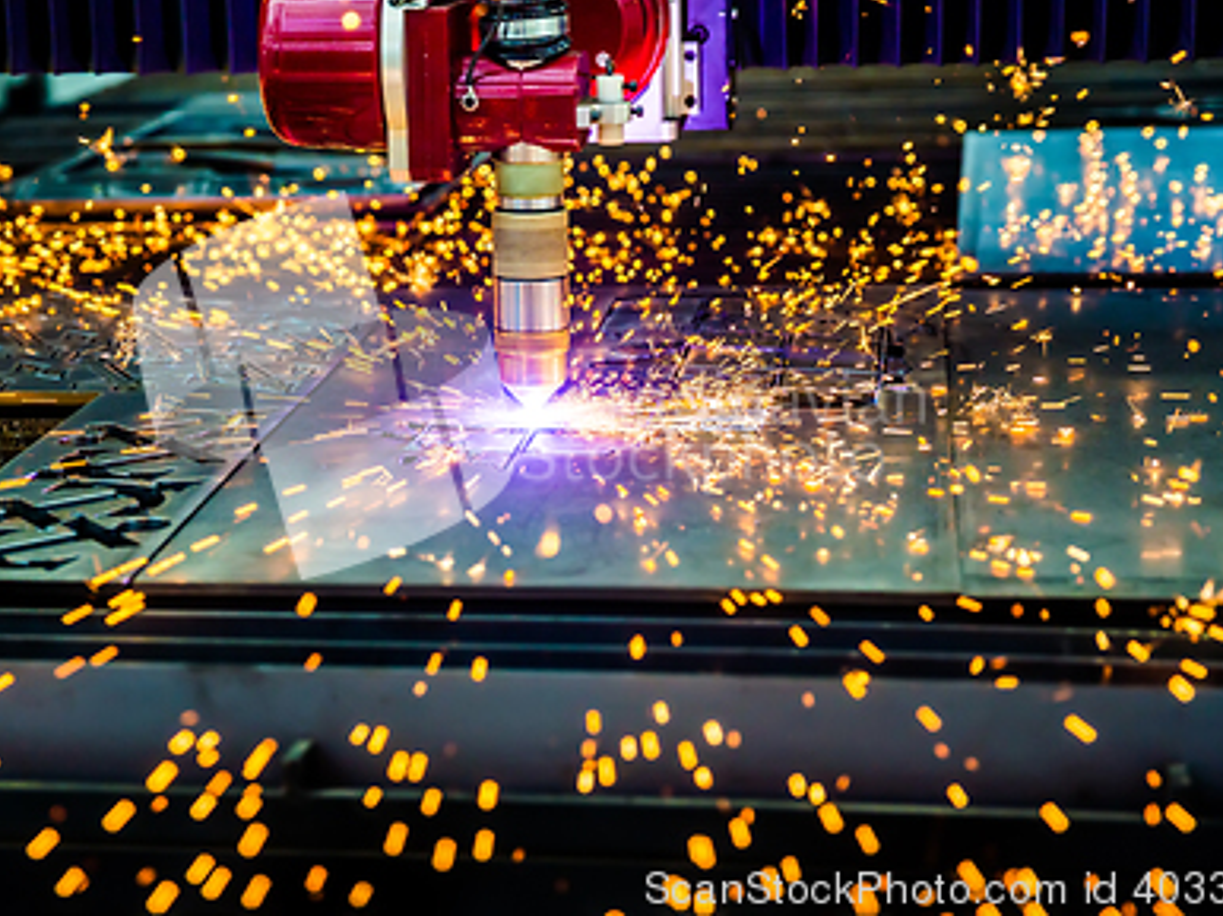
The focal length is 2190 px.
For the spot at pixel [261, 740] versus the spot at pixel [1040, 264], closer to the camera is the spot at pixel [261, 740].
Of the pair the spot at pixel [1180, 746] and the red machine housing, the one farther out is the red machine housing.
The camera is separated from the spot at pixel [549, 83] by 158 cm.
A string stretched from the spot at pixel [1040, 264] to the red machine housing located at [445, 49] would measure 89 cm.
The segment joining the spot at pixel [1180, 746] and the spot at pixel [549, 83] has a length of 63 cm.
